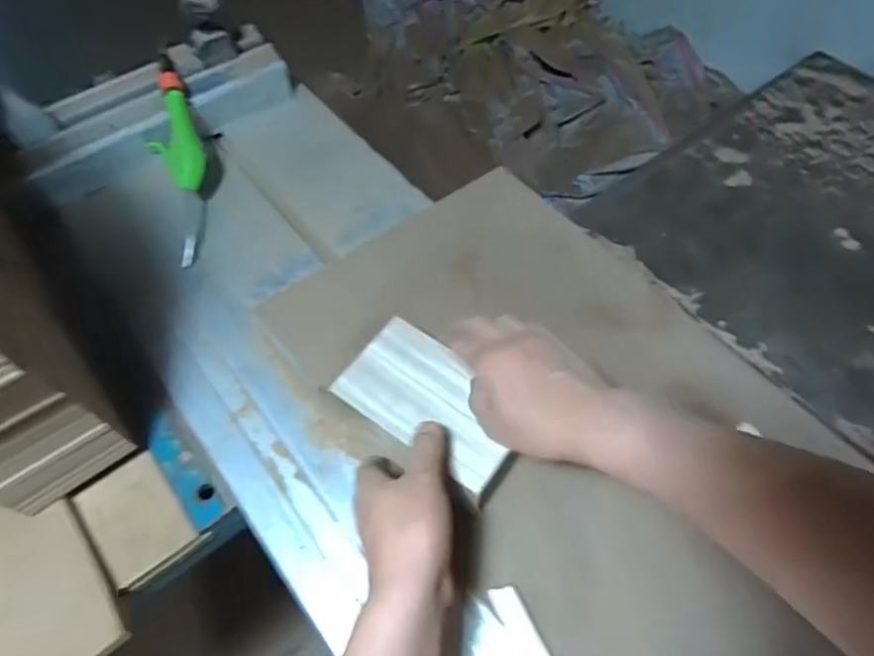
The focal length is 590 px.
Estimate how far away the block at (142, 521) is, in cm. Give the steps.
Edge pixels: (103, 475), (160, 569)
Actual size: about 9.9 cm
Size in pixels = sqrt((160 - 103)^2 + (569 - 475)^2) = 110 px
Depth = focal length * actual size / size in pixels = 590 * 9.9 / 110 = 53.1 cm
